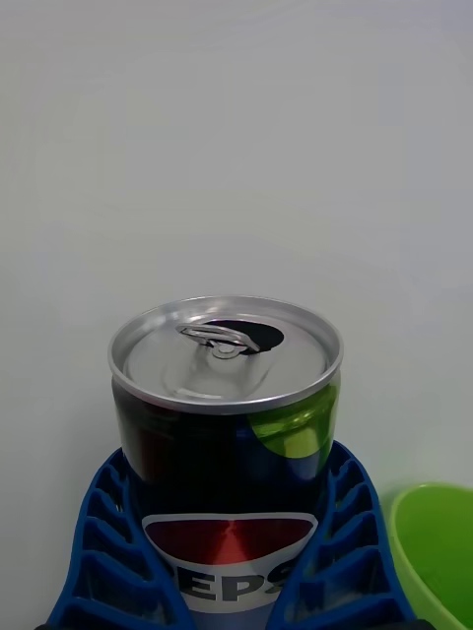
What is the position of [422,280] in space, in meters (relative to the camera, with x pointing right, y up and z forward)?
(0.132, 0.026, 0.271)

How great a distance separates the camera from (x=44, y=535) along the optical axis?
8.06 inches

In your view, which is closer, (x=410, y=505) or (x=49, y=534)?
(x=49, y=534)

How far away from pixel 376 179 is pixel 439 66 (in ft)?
0.261

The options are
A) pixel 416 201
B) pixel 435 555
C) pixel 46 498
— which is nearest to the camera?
pixel 46 498

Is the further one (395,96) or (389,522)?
(389,522)

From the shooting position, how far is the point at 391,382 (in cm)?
29.6

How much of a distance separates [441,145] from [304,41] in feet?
0.356

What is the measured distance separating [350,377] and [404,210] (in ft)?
0.383

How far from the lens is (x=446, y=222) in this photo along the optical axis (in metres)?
0.265

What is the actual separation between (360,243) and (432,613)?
0.251 metres

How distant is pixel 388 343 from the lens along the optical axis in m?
0.277

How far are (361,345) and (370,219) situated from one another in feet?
0.277

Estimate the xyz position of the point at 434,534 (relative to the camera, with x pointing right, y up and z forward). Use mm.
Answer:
(186, -203, 358)

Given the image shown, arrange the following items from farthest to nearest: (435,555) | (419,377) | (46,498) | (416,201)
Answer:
1. (435,555)
2. (419,377)
3. (416,201)
4. (46,498)

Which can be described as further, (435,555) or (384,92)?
(435,555)

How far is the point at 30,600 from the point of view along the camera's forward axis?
8.30 inches

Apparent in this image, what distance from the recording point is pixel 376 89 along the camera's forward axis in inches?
8.73

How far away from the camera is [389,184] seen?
0.769ft

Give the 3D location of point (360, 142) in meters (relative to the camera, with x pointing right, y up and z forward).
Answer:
(0.073, 0.102, 0.224)

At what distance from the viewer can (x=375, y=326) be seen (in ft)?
0.871

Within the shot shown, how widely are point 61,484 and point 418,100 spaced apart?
29.9 centimetres

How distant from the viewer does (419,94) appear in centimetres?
23.0
